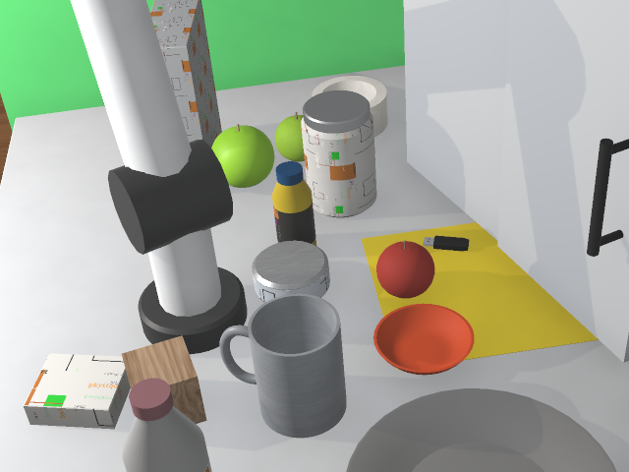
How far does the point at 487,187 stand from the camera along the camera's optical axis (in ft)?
3.570

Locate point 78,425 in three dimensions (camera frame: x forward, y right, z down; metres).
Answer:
(0.924, -0.229, 0.183)

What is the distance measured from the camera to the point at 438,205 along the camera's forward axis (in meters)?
1.175

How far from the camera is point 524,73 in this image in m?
0.933

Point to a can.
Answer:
(291,270)

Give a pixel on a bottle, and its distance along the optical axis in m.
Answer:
(293, 205), 1.064 m

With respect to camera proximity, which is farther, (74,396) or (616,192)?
(74,396)

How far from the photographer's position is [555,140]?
3.018ft

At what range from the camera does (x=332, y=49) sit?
1443 millimetres

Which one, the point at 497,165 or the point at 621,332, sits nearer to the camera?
the point at 621,332

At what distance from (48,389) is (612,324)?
0.554 meters

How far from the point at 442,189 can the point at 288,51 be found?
38.4cm

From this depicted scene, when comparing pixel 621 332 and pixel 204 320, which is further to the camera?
pixel 204 320

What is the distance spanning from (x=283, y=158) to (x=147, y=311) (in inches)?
14.31

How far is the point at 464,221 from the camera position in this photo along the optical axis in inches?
45.02

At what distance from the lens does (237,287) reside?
3.355 feet

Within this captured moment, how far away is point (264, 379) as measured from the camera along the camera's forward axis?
0.864 m

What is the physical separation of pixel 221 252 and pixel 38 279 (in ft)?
0.707

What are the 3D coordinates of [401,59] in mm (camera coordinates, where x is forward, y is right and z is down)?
(1469, 134, -272)
